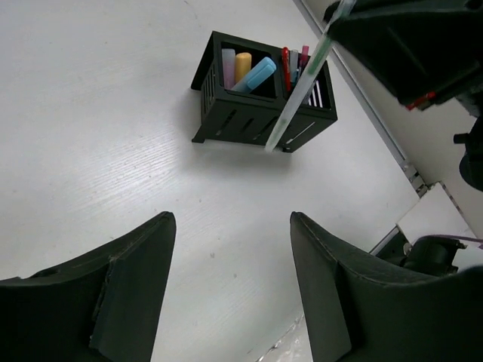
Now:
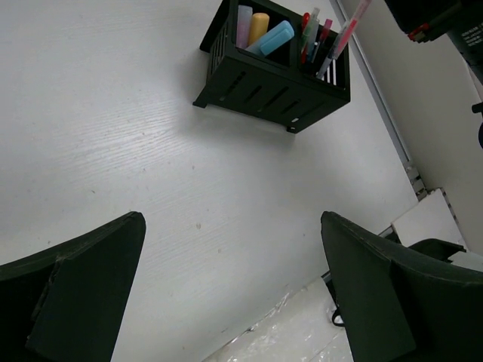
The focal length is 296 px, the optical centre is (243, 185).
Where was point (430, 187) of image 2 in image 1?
[429, 182]
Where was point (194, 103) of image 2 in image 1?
[193, 140]
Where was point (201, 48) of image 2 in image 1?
[192, 87]
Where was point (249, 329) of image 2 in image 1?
[273, 346]
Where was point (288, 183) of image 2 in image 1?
[291, 201]
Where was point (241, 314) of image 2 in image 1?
[264, 333]
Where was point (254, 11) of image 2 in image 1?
[237, 52]
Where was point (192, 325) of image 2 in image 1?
[218, 350]
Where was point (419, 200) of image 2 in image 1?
[420, 196]
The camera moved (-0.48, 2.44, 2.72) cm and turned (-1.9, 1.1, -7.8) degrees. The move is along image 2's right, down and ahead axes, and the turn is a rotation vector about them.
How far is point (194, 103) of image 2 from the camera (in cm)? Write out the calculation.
Match in image 1: (193, 140)
Lens distortion: small
Corrected for the turn = (193, 140) rotated by (1.9, -1.1, 7.8) degrees = (194, 123)
Parallax in y = 123 − 103 = 20 px
Pixels from centre = 123 − 185 = -62 px
Depth = (focal length × move down − pixels from centre × move ahead) ÷ parallax = (296 × 2.44 − (-62) × 2.72) ÷ 20 = (722.24 − (-168.64)) ÷ 20 = 890.88 ÷ 20 = 44.5 cm
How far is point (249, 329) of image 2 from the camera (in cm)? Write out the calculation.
Match in image 1: (273, 346)
Lens distortion: small
Corrected for the turn = (273, 346) rotated by (1.9, -1.1, 7.8) degrees = (246, 335)
Parallax in y = 335 − 329 = 6 px, too small to triangulate
Depth by eye ≈ 41.3 cm
